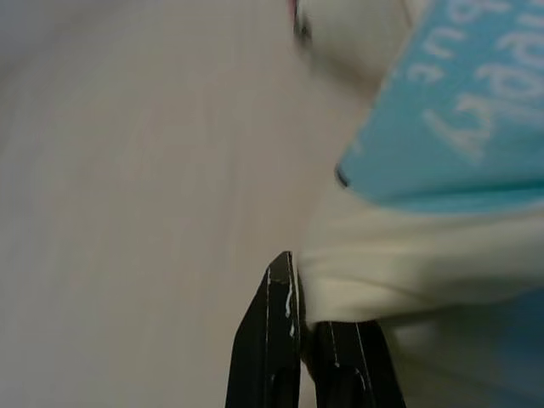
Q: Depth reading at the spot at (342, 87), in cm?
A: about 24 cm
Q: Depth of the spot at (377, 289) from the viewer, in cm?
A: about 7 cm
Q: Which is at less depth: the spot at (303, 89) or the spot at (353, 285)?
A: the spot at (353, 285)
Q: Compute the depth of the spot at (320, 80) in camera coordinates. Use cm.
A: about 26 cm
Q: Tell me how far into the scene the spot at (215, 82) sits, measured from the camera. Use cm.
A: about 35 cm
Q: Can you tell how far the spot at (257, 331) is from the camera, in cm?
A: about 7 cm
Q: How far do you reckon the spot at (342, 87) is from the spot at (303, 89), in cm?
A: about 4 cm
